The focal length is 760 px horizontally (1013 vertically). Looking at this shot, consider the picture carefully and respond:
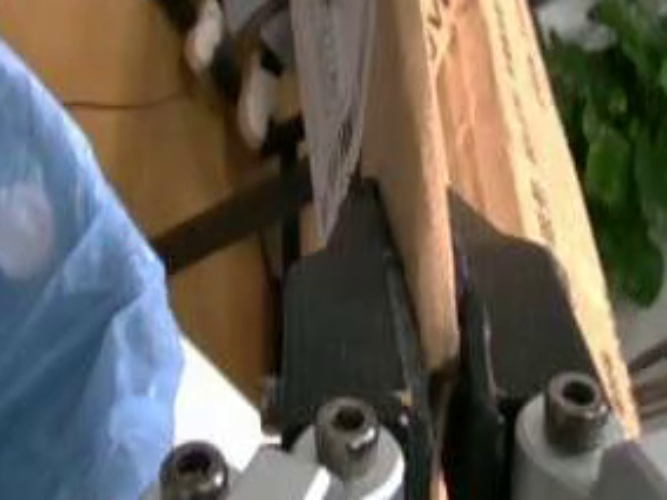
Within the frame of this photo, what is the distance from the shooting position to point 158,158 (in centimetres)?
202.6

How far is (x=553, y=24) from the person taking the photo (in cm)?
283.6

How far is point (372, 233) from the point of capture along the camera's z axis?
128mm

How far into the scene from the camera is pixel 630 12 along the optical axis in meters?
2.601

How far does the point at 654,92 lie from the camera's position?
2578 mm

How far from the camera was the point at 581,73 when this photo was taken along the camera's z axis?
2.663 metres

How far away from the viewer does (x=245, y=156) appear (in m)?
2.518

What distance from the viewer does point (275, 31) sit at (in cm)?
215.4

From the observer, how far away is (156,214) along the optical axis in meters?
1.946
